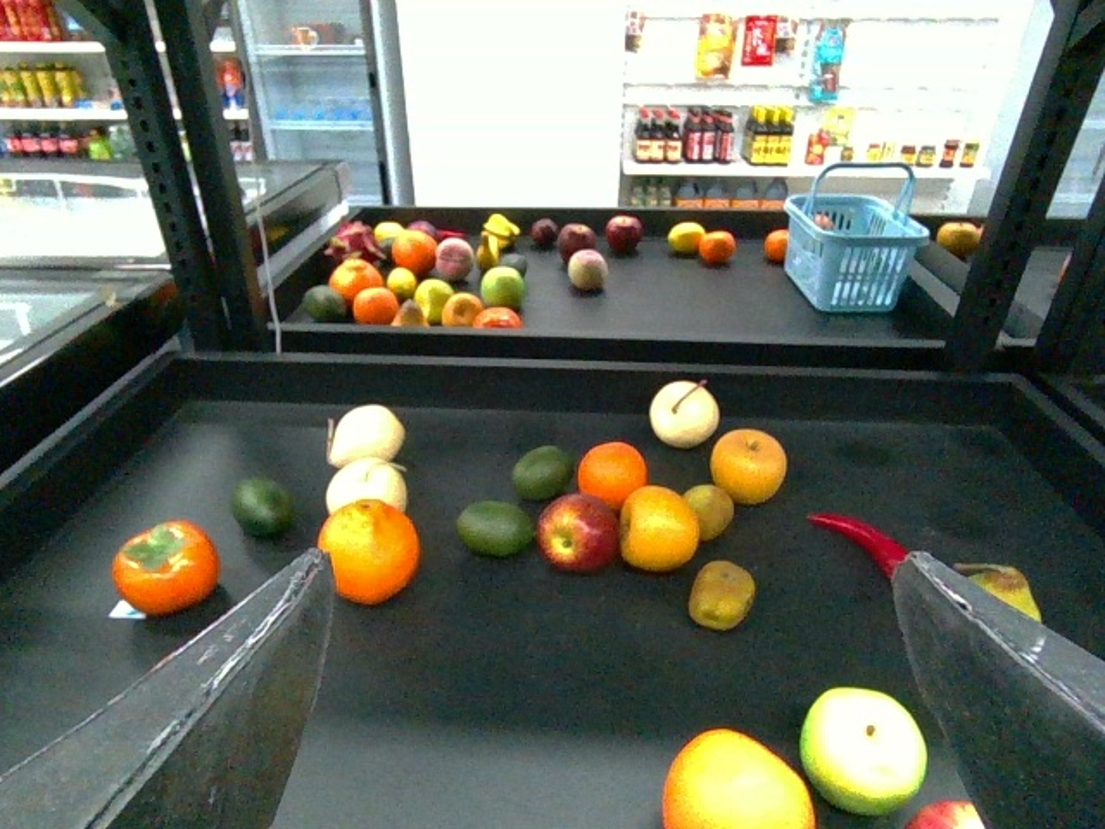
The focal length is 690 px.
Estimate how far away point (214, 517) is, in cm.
78.9
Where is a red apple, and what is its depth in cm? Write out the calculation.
Location: (579, 531)
Edges: (537, 532), (618, 532)
Size in pixels = 618 − 537 = 81 px
Real size ≈ 8.2 cm
Depth = focal length × real size ÷ size in pixels = 690 × 8.2 ÷ 81 = 69.9 cm
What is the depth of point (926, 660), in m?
0.09
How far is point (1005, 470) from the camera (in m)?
0.87
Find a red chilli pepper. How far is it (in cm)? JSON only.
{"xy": [858, 537], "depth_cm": 74.5}
